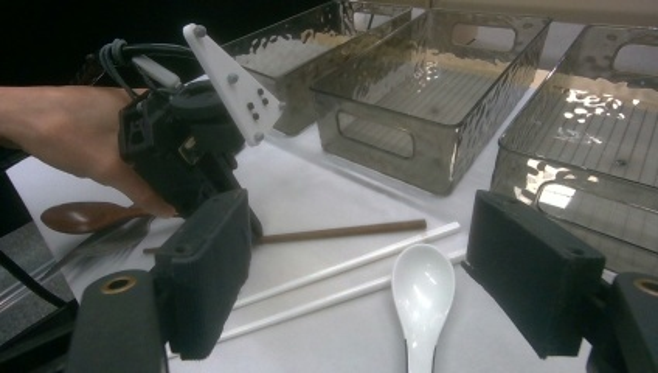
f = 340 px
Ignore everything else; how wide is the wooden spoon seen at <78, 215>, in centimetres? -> 2.8 centimetres.
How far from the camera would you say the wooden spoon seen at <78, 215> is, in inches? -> 12.0 inches.
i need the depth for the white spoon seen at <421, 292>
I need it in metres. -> 0.231 metres.
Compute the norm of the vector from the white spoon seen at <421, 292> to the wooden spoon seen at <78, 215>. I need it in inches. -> 11.9 inches.
